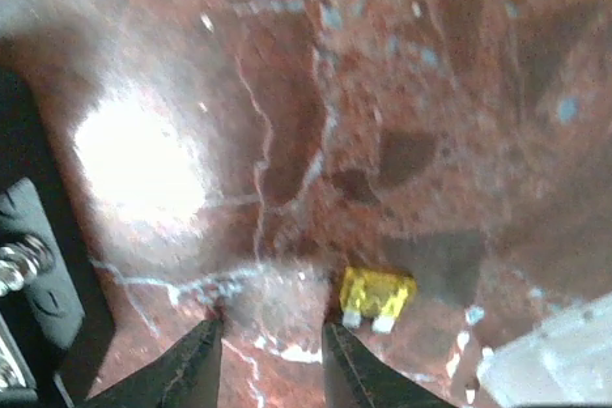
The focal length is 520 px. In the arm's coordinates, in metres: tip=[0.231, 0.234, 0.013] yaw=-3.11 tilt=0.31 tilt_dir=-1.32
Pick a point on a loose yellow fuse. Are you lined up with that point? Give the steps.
Loose yellow fuse: at (374, 297)
Going straight down, the gripper lands at: (255, 325)
Offset right in the picture ≈ 0.032 m
Offset up in the picture ≈ 0.013 m
Picture right, in the arm's axes = (cos(yaw), sin(yaw)) = (cos(-3.11), sin(-3.11)) = (-1.000, -0.032)
Picture up, in the arm's axes = (-sin(yaw), cos(yaw)) = (0.032, -1.000)
Move = offset right × picture right + offset up × picture up = 0.032 × (-1.000, -0.032) + 0.013 × (0.032, -1.000) = (-0.032, -0.014) m
Goal = tip + move = (0.231, 0.234) + (-0.032, -0.014) = (0.199, 0.220) m
Length of the move = √((-0.032)² + (-0.014)²) = 0.035 m
Lined up (within 0.02 m)? 0.035 ≥ 0.02, so no
